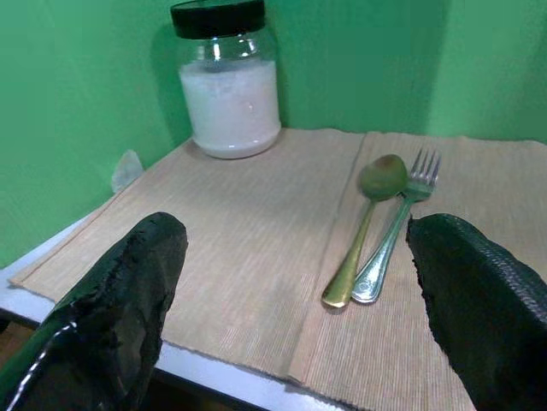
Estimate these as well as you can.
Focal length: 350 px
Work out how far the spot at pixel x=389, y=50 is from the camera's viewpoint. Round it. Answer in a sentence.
The camera is separated from the spot at pixel x=389, y=50 by 36 cm.

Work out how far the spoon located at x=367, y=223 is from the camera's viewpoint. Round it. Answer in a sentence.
The camera is separated from the spoon located at x=367, y=223 by 30 cm.

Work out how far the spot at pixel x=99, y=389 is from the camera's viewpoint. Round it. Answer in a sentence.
The camera is separated from the spot at pixel x=99, y=389 by 6 cm.

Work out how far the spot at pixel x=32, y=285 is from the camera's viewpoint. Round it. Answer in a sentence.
The camera is separated from the spot at pixel x=32, y=285 by 28 cm.

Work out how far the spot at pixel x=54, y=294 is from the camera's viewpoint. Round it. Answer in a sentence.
The camera is separated from the spot at pixel x=54, y=294 by 27 cm.

